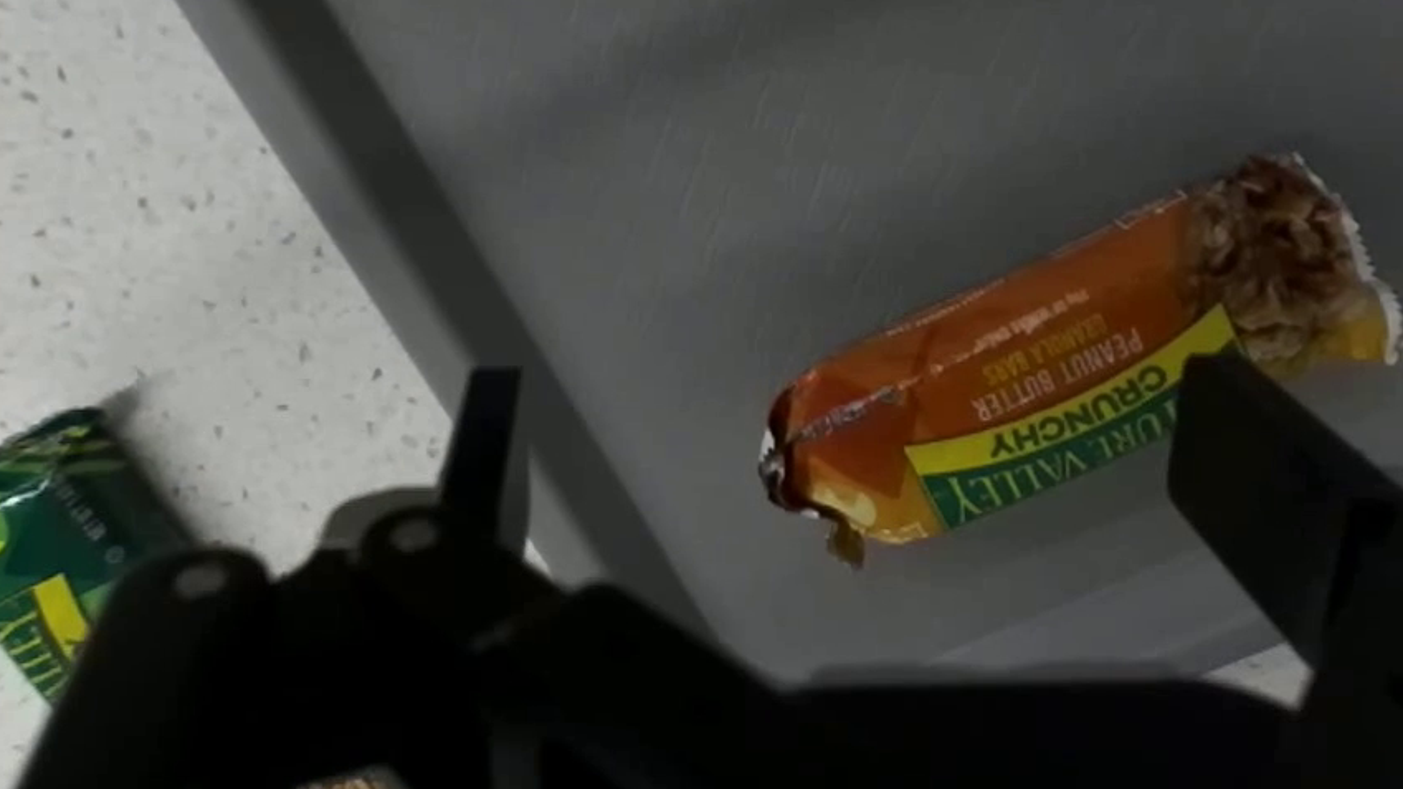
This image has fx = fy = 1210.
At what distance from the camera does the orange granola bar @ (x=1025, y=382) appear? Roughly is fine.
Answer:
Approximately 24 cm.
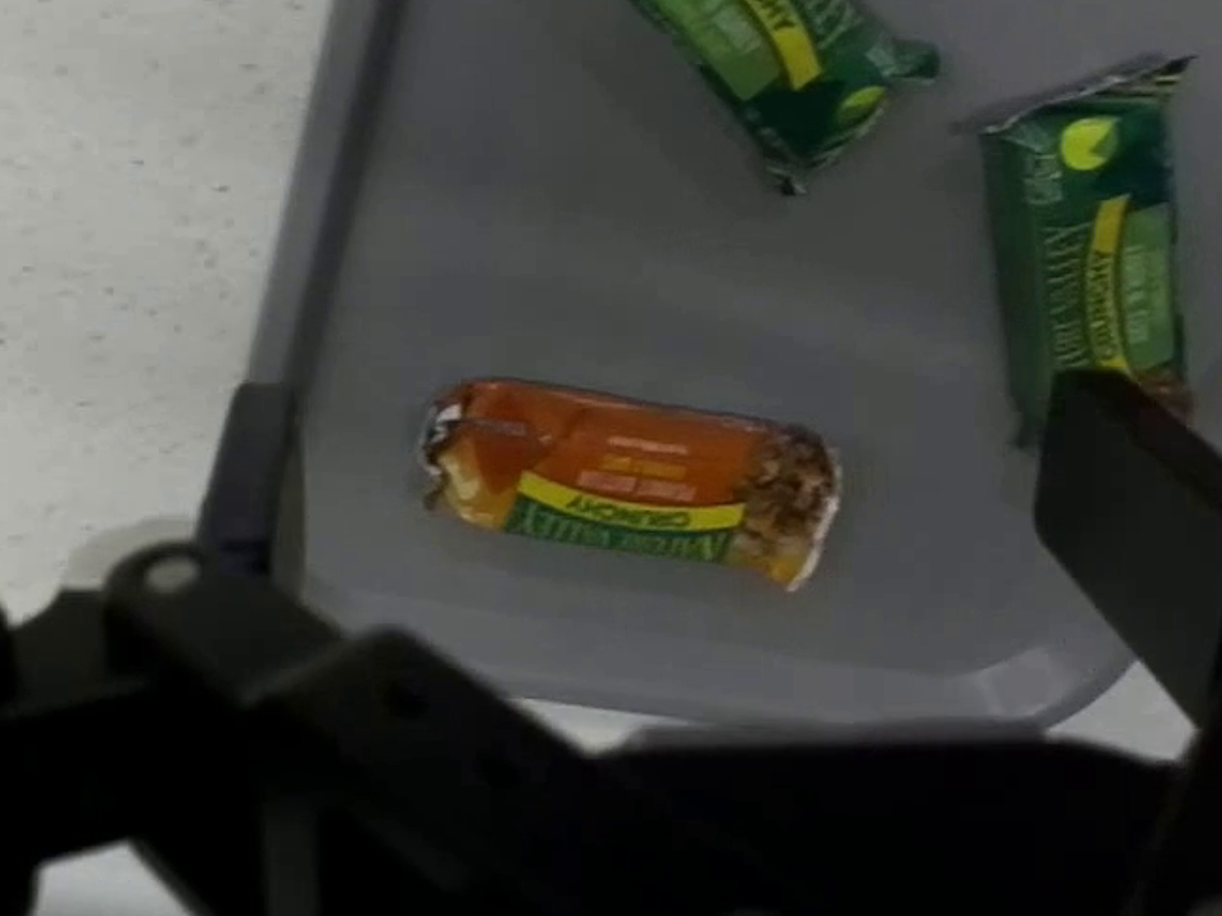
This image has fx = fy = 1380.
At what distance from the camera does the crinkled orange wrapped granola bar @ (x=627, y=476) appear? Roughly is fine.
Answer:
Approximately 39 cm.
